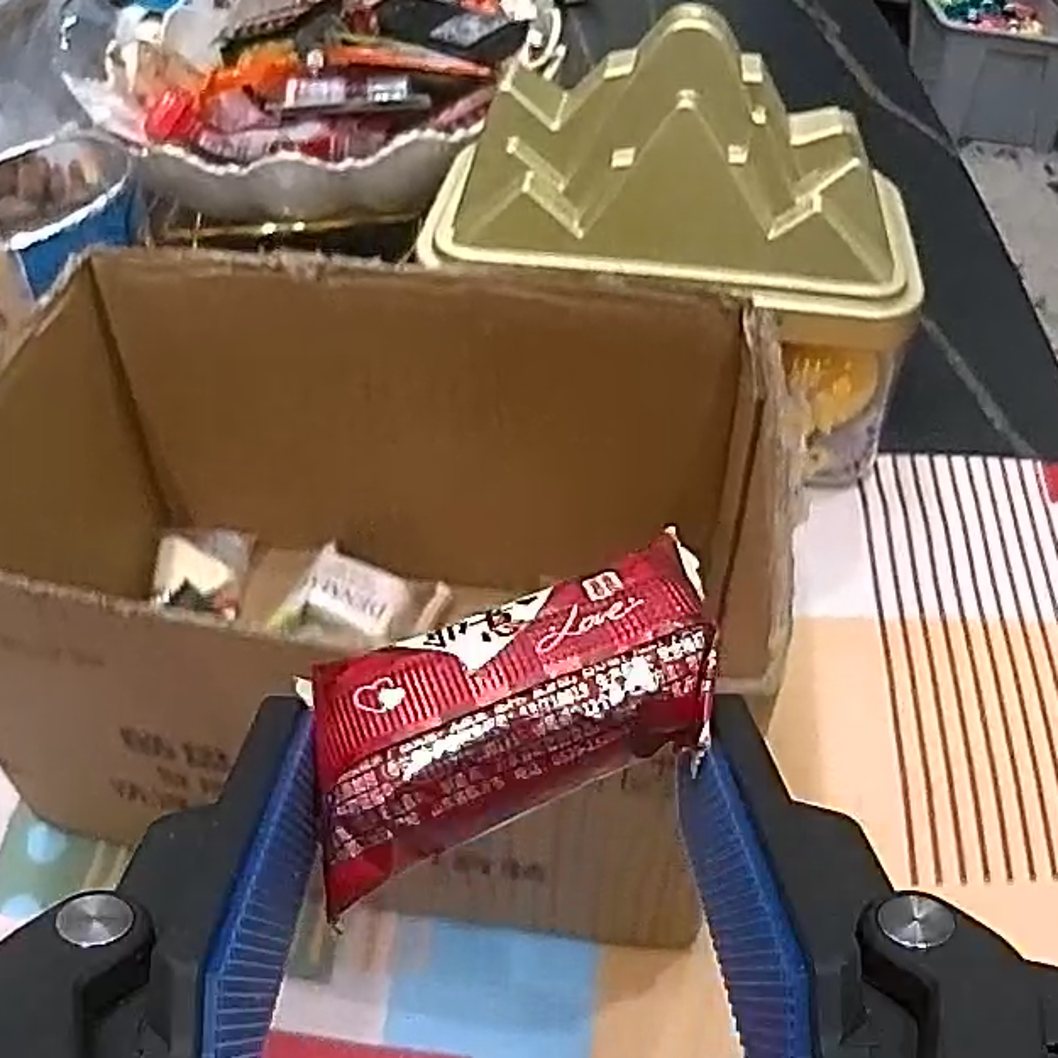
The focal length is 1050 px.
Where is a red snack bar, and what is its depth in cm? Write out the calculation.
Position in the image: (471, 723)
Edges: (465, 620), (537, 804)
Apparent size = √((537 − 465)² + (804 − 620)²) = 198 px
Actual size ≈ 2.2 cm
Depth = focal length × actual size ÷ apparent size = 1050 × 2.2 ÷ 198 = 11.7 cm
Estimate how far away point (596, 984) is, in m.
0.297
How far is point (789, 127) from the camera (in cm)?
39.5
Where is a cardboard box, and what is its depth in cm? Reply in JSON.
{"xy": [481, 432], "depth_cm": 36.0}
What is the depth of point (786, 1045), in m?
0.067
